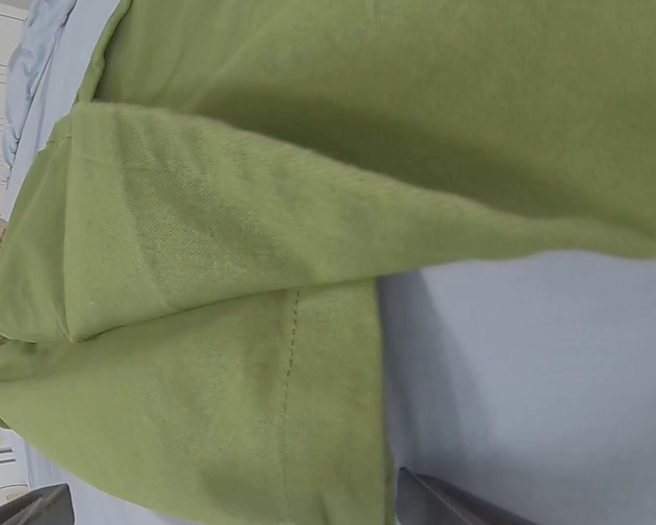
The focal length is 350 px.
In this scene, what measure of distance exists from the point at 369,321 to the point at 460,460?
0.114ft

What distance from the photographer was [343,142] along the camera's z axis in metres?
0.085

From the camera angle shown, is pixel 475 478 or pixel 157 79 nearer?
pixel 475 478

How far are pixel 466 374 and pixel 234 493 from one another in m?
0.063

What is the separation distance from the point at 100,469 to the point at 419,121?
0.165 meters

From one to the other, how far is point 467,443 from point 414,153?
6.1 cm

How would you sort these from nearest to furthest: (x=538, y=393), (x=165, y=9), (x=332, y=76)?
1. (x=538, y=393)
2. (x=332, y=76)
3. (x=165, y=9)

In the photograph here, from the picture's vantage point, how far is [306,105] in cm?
8.7

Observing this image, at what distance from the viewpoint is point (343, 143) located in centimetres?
8.5

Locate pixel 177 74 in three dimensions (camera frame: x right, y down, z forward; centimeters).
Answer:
(-6.2, -8.7, 14.0)

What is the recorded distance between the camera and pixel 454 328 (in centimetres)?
7.2

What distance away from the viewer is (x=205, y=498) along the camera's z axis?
0.258 feet

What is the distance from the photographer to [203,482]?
7.9 cm

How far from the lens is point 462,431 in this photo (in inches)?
2.63

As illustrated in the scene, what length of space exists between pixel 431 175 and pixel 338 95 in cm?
2.9

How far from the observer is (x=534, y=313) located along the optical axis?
0.063m

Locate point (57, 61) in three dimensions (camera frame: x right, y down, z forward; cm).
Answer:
(-43.2, -37.4, 45.2)

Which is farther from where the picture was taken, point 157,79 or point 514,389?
point 157,79

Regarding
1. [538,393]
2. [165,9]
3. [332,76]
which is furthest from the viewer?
[165,9]

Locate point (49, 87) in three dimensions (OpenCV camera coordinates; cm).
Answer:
(-45.8, -33.5, 46.5)

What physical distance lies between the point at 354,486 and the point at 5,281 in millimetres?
253

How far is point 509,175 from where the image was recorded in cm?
7.1
